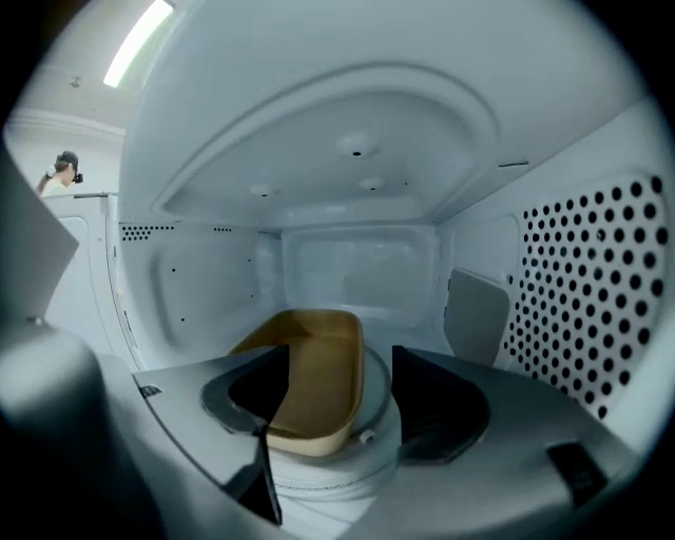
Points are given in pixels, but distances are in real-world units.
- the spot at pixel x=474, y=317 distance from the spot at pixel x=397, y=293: 16.2 centimetres
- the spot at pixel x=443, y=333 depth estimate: 15.3 centimetres
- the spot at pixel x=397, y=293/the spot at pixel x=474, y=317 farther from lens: The spot at pixel x=397, y=293
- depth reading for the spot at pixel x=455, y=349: 11.4 centimetres
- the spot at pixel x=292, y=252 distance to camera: 31.1 centimetres
